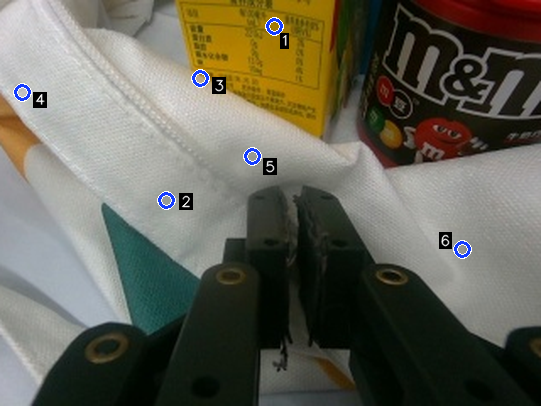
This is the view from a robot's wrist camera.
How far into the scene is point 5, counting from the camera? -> ~9.8 centimetres
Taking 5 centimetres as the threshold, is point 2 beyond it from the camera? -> yes
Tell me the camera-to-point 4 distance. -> ~9.8 centimetres
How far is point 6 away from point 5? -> ~6.1 centimetres
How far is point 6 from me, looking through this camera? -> ~10.0 centimetres
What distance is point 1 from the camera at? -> ~9.9 centimetres
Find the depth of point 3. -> ~10.1 centimetres
